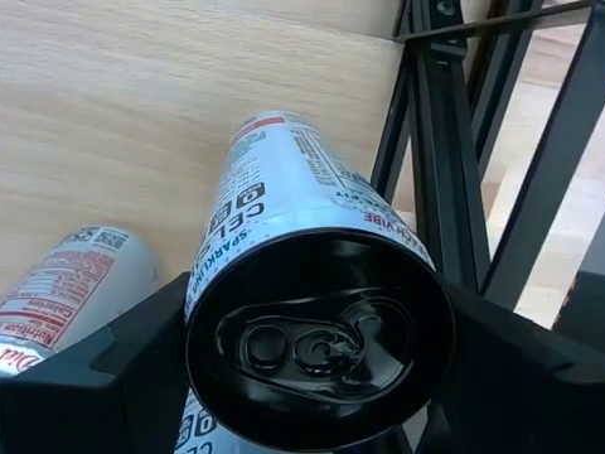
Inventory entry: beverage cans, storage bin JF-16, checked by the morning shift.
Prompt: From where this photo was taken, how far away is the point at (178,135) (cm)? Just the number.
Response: 21.8

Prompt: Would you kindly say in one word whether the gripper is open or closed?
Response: Closed

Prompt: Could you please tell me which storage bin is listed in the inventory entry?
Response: Bin JF-16

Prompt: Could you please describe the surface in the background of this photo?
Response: It is a light-coloured surface with a wood grain.

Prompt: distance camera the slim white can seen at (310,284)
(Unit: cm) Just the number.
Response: 8.4

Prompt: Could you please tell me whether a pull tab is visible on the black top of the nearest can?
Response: Yes, a pull tab is visible on the can's black top.

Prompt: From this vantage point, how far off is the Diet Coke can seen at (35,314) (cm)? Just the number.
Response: 14.6

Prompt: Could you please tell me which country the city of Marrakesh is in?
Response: Morocco

